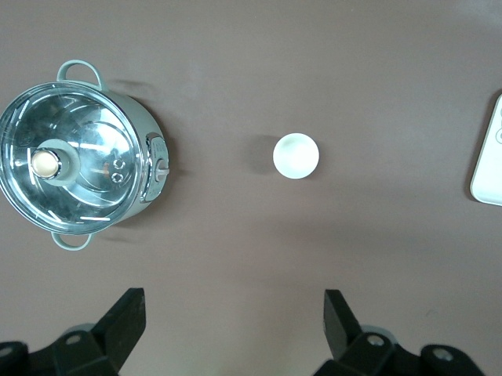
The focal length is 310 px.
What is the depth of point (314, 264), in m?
0.63
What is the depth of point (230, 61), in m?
0.57
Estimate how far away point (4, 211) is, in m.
0.63
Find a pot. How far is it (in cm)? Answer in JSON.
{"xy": [60, 180], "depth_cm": 43.9}
